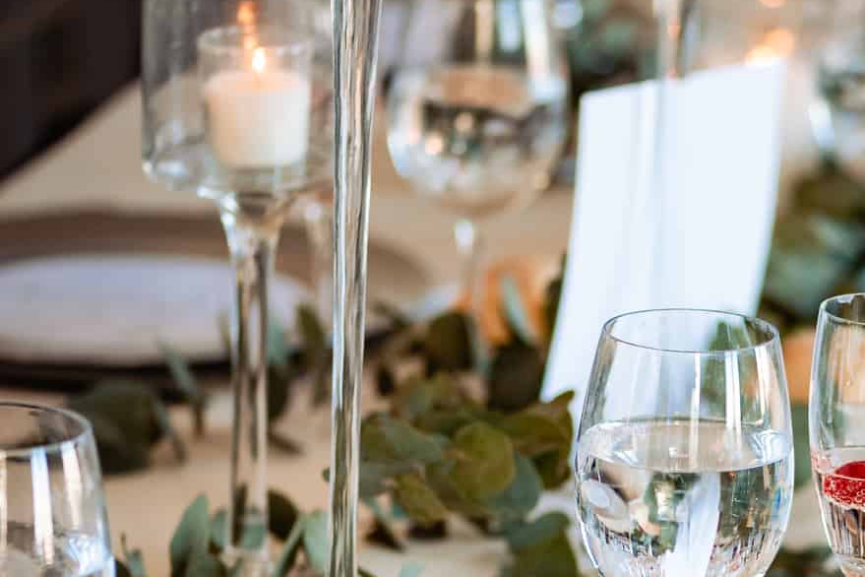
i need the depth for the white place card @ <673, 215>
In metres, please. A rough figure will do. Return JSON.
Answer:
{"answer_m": 1.9}
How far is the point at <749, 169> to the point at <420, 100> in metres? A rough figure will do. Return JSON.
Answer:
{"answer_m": 0.2}
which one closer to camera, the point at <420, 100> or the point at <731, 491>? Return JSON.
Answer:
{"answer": "point at <731, 491>"}
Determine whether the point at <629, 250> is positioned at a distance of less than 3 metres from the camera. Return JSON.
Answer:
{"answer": true}
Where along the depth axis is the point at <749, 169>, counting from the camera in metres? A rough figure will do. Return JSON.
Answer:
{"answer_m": 2.0}
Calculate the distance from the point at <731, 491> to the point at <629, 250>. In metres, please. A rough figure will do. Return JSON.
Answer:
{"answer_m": 0.5}
